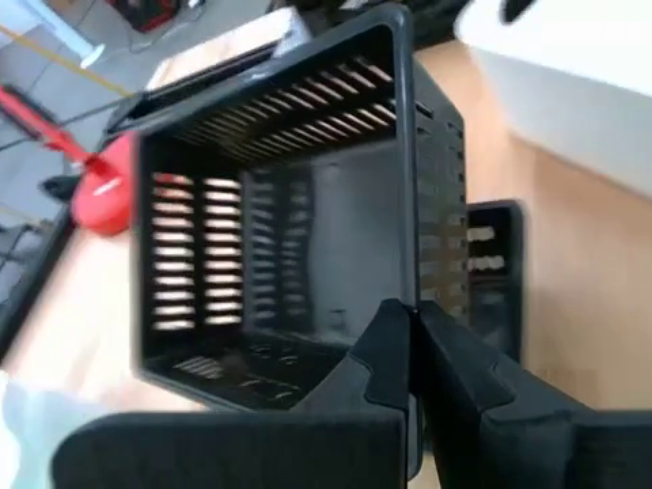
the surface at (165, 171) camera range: 21.6 centimeters.
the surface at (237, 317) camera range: 23.0 centimeters.
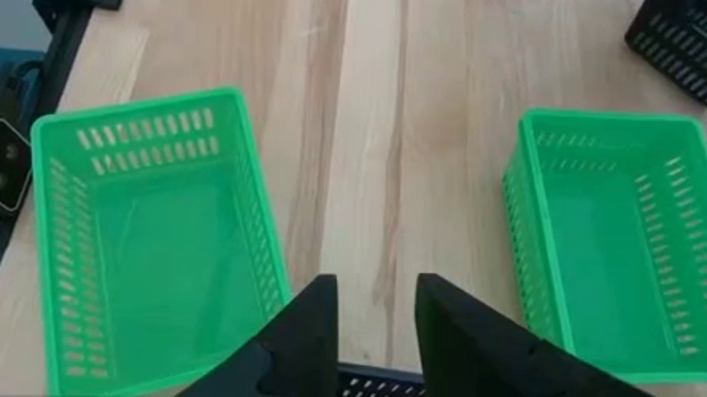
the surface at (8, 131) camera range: 27.1 centimeters.
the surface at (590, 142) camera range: 32.6 centimeters.
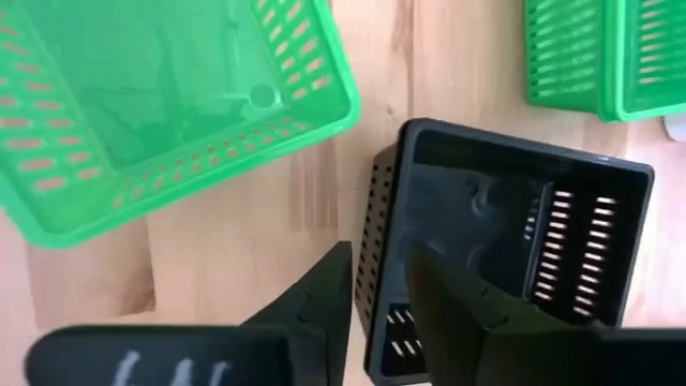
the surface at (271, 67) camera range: 16.1 centimeters.
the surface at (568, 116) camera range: 23.0 centimeters.
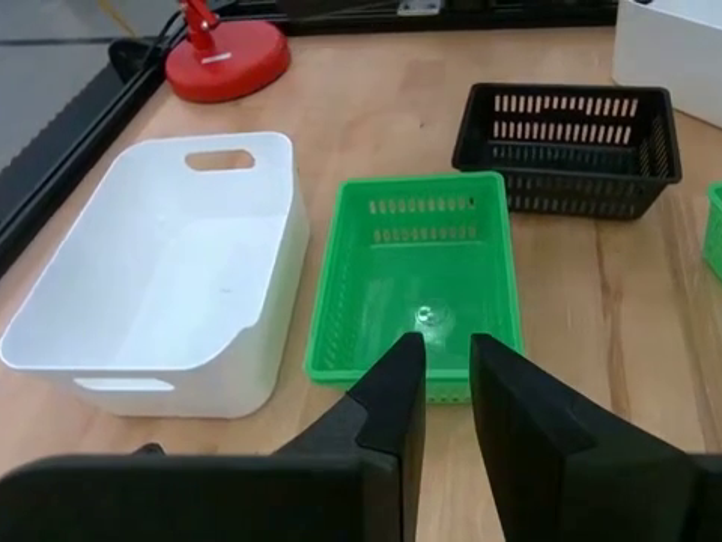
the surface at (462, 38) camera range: 58.4 centimeters.
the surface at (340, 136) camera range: 49.9 centimeters.
